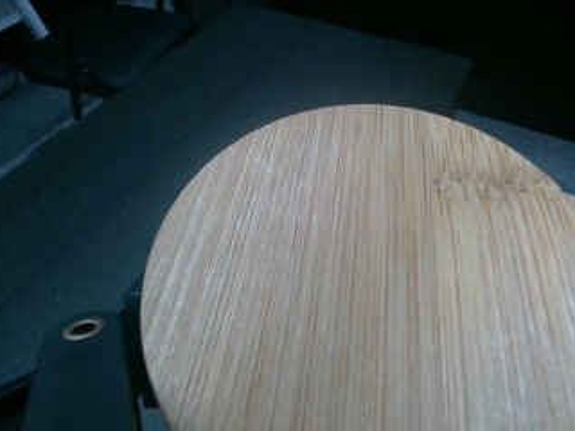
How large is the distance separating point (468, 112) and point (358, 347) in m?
1.539

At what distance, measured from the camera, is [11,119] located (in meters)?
1.624

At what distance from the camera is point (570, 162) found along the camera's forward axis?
122.2 cm

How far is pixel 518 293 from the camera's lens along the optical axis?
0.203ft

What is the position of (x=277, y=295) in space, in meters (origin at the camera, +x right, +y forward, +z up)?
(-0.002, 0.068, -0.014)

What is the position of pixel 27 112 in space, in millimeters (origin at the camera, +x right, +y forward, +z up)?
(-1020, 1642, 409)

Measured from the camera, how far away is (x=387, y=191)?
0.078m

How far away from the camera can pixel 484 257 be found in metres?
0.067

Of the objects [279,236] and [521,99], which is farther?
[521,99]

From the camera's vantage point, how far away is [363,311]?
0.211ft

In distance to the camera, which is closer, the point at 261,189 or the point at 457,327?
the point at 457,327

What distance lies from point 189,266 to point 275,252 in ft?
0.053

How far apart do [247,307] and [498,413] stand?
42mm

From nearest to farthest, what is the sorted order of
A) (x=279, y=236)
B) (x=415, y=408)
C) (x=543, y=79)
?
(x=415, y=408) → (x=279, y=236) → (x=543, y=79)

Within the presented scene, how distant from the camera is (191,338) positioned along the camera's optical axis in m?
0.066

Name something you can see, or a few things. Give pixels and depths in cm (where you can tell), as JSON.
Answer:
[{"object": "black table", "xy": [124, 180]}, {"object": "disc", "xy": [385, 277], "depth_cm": 6.7}]

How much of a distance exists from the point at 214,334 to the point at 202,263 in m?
0.014

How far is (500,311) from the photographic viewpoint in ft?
0.199
